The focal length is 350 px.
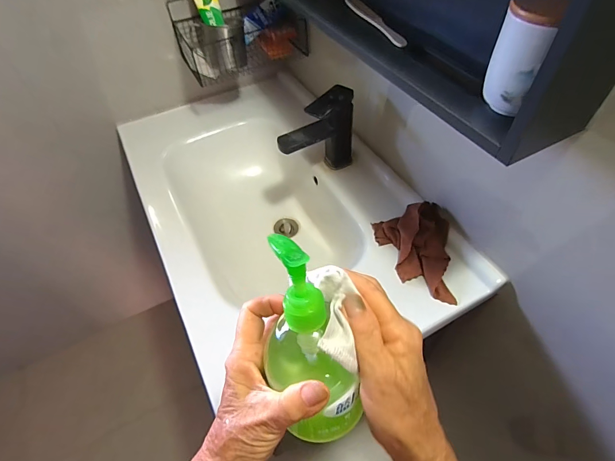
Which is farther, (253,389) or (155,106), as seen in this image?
(155,106)

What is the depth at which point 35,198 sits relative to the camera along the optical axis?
3.308 feet

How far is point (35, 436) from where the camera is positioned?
1207mm

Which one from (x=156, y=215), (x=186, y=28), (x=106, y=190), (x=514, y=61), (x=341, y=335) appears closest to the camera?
(x=341, y=335)

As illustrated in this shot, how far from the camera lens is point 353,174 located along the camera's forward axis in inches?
28.82

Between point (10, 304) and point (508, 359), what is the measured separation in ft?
5.68

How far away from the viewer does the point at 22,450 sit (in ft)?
3.90

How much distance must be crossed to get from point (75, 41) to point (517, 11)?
1.04 metres

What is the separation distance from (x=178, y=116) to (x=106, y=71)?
1.018ft

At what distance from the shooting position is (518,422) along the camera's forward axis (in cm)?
118.2

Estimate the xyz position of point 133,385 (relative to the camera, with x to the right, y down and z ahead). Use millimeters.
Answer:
(-642, 573, 1303)

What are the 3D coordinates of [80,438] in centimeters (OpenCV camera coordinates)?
(-78.8, 72.5, 122.6)

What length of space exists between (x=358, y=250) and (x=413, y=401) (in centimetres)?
43.4

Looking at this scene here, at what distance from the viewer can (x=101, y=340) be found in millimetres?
1327

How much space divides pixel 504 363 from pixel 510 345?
72mm

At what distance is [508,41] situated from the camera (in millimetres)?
319

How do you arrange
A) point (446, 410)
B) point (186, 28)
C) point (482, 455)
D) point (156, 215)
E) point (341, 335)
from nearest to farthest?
point (341, 335) → point (156, 215) → point (186, 28) → point (482, 455) → point (446, 410)

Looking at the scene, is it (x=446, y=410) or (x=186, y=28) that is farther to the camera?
(x=446, y=410)

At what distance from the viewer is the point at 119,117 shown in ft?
3.44

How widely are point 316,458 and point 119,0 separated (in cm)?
144.1

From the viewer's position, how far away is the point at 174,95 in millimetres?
1115

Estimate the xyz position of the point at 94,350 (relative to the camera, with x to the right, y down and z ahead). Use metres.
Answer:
(-0.795, 0.448, 1.319)

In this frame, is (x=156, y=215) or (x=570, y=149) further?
(x=156, y=215)
